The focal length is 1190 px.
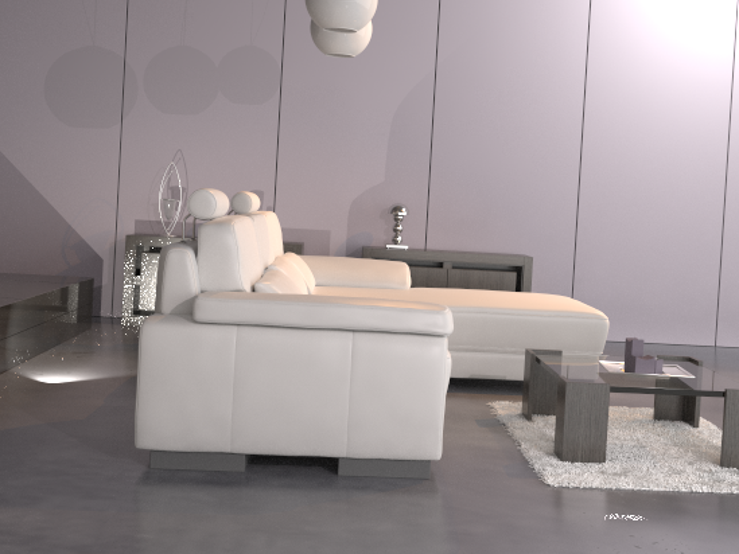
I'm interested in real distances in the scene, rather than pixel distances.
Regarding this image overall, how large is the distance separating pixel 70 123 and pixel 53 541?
17.2ft

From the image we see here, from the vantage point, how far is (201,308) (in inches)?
143

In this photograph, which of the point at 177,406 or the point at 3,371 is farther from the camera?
the point at 3,371

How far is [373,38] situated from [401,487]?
472 cm

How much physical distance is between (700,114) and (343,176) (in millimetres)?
2420

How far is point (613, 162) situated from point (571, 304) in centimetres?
245

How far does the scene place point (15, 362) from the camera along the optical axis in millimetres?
5576

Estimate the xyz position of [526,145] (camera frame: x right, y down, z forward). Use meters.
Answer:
(1.04, -0.87, 7.82)

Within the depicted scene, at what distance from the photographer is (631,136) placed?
7830 mm

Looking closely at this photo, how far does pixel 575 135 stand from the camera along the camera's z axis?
7.83 metres

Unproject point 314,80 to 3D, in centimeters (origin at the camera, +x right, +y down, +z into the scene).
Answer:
(-36, -128, 777)

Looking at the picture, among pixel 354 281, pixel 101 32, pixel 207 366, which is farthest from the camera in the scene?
pixel 101 32

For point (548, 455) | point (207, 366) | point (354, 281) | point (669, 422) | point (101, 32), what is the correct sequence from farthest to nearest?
1. point (101, 32)
2. point (354, 281)
3. point (669, 422)
4. point (548, 455)
5. point (207, 366)

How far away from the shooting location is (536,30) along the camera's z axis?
7.78 meters

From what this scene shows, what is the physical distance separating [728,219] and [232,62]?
3455 mm

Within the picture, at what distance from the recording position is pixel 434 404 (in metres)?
3.65

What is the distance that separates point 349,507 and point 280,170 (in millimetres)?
4709

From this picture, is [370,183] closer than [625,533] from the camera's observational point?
No

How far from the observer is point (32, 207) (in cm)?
778

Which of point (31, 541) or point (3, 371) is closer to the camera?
point (31, 541)

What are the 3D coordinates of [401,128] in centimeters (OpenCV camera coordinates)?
(21, -98, 780)

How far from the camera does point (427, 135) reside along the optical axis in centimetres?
781

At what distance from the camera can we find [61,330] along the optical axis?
644cm
